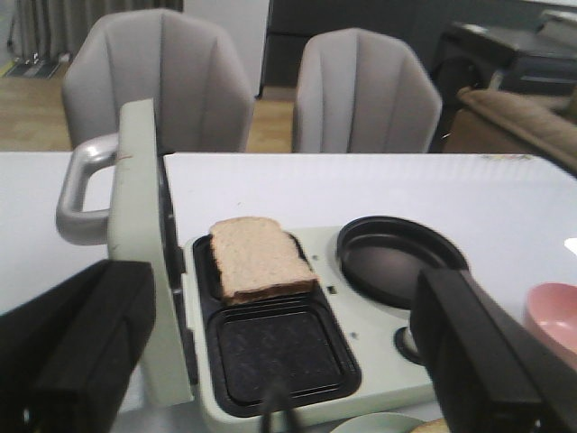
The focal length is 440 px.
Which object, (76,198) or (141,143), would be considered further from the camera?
(141,143)

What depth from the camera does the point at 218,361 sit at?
40.2 cm

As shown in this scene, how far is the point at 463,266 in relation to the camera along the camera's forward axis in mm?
553

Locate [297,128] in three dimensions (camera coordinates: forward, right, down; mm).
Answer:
(1264, 23, -198)

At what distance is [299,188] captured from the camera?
32.02 inches

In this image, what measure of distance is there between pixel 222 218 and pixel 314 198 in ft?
0.59

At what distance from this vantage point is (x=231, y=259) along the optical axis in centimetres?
49.7

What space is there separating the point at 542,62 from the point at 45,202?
6.549ft

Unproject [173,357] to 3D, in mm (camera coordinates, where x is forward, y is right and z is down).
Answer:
(295, -76, 105)

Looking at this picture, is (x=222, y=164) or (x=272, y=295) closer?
(x=272, y=295)

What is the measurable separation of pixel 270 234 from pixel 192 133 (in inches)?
31.47

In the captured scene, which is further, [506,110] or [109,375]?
[506,110]

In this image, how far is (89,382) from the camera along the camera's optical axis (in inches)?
2.86

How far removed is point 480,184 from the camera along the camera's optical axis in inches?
36.57

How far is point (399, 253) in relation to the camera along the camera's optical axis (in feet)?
1.94

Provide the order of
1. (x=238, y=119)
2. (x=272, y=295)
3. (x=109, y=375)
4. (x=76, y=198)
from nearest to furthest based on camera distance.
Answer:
1. (x=109, y=375)
2. (x=76, y=198)
3. (x=272, y=295)
4. (x=238, y=119)

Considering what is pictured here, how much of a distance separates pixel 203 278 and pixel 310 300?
0.394 feet

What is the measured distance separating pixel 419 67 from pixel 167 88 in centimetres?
76.0

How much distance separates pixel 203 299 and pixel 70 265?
0.701 feet

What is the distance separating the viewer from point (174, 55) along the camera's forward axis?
1.22m

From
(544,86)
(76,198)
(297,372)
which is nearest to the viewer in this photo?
(76,198)

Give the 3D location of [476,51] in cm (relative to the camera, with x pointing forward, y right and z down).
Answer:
(212.9, 88.9, -69.4)

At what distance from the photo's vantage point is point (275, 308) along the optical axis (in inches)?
18.27
